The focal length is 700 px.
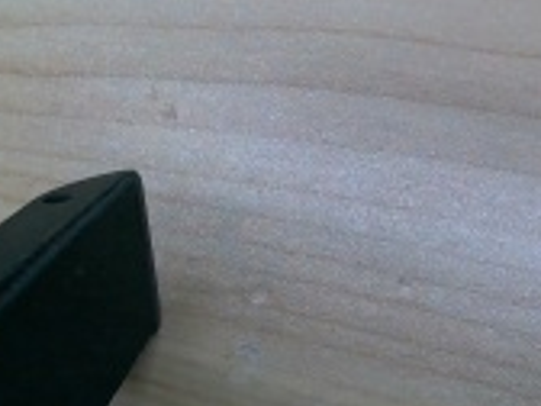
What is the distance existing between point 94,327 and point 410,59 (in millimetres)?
62

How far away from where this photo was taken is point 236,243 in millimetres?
105

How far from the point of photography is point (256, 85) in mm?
115

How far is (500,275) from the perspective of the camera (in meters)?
0.094

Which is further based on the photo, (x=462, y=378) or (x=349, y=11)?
(x=349, y=11)

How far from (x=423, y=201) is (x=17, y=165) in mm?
62

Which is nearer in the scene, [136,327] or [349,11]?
[136,327]

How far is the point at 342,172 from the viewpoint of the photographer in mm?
106

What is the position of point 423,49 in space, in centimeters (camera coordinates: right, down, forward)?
(2.5, -2.5, 11.1)

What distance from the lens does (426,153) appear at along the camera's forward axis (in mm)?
104

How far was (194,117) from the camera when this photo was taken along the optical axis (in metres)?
0.115

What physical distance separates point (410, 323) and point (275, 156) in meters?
0.033

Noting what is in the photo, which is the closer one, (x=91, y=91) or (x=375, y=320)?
(x=375, y=320)

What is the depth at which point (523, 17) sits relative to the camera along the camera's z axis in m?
0.110

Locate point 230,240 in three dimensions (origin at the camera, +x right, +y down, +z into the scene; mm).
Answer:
(-5, 5, 105)

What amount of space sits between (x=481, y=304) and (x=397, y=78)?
39mm

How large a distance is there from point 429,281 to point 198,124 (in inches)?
1.73

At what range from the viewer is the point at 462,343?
92 millimetres

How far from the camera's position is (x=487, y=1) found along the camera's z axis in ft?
0.370

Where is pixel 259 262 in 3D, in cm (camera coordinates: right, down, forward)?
(-0.1, 0.8, 10.3)
